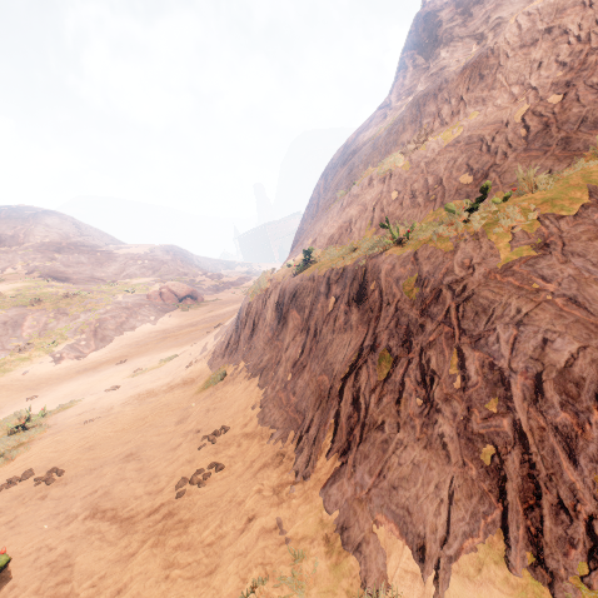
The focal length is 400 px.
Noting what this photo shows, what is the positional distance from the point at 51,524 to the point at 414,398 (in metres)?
6.09

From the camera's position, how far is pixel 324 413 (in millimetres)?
5720

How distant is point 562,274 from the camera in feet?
13.8

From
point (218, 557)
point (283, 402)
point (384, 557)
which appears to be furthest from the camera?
point (283, 402)

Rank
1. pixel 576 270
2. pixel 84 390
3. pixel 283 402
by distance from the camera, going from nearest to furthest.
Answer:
pixel 576 270 < pixel 283 402 < pixel 84 390

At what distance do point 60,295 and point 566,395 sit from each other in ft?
136

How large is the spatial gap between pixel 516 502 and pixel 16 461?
11.6 m

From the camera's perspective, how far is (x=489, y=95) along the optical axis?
426 inches

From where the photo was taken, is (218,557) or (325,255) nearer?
(218,557)

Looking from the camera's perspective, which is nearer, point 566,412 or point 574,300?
point 566,412

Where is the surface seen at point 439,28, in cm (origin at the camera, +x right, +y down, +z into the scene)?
(1180, -2267, 3077)

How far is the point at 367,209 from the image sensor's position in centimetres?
1172

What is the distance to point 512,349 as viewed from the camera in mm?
3857

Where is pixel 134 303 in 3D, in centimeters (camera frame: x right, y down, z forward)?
(-1454, 16, 3695)

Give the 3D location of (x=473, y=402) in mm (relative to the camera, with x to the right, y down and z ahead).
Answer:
(1662, 956, 3793)

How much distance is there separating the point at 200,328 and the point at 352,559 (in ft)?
75.6

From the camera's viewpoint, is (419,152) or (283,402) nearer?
(283,402)

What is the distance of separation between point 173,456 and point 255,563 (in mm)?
3964

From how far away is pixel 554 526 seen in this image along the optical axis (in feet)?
9.83

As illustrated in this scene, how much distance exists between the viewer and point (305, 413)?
638cm

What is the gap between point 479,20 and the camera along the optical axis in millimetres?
27441

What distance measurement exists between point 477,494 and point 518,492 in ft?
1.02

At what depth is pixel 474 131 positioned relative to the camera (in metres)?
9.81
